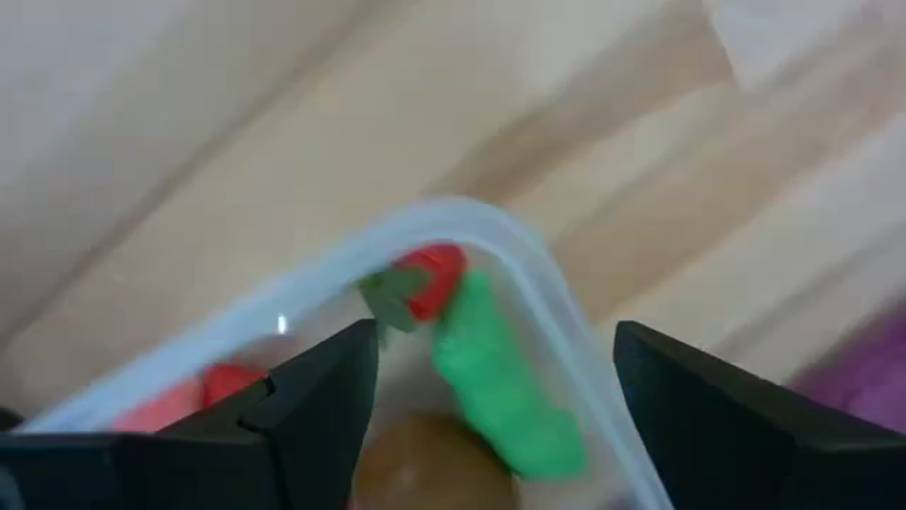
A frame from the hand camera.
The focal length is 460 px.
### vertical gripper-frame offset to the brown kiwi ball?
Down: 65 mm.

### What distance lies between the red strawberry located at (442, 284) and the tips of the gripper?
40 mm.

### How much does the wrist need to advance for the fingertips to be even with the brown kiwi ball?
26 mm.

